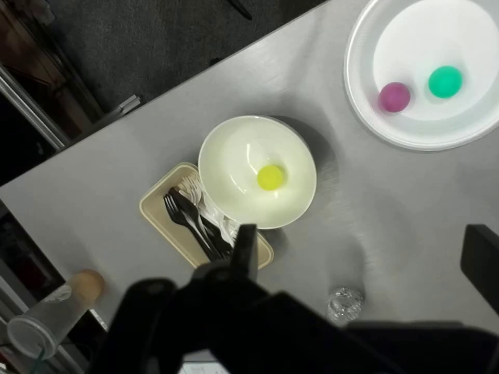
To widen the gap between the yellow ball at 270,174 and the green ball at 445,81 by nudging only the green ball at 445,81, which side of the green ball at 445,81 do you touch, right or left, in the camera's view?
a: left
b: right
a

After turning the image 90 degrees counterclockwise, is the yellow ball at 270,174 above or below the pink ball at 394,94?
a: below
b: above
a

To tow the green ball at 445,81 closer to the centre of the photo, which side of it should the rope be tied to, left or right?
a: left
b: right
a

